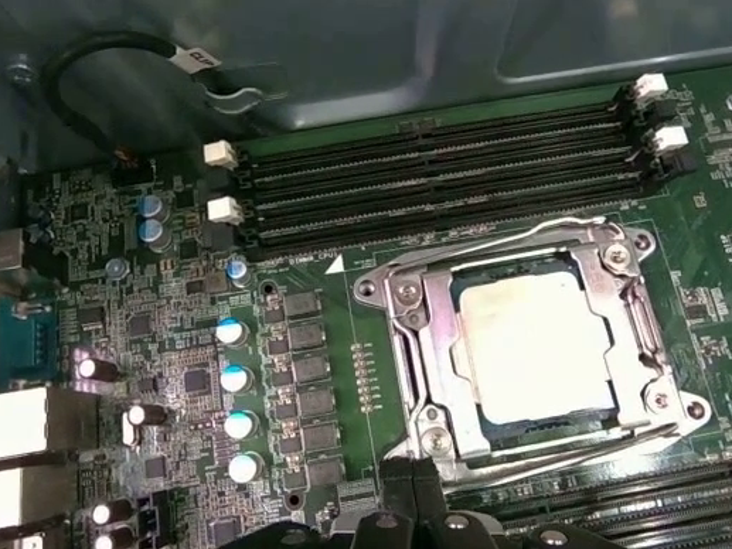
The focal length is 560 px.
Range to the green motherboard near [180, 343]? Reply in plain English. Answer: Roughly 18 cm from the viewpoint.
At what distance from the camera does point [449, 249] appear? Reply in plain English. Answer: Around 19 cm.
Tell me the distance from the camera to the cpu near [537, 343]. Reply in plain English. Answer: Roughly 17 cm.
